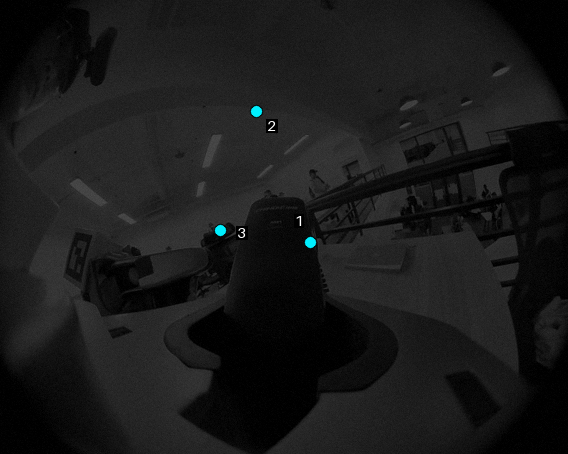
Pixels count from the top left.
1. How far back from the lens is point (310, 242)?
10.1 cm
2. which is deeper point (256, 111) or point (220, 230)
Point (256, 111)
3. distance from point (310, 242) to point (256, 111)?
405.5 cm
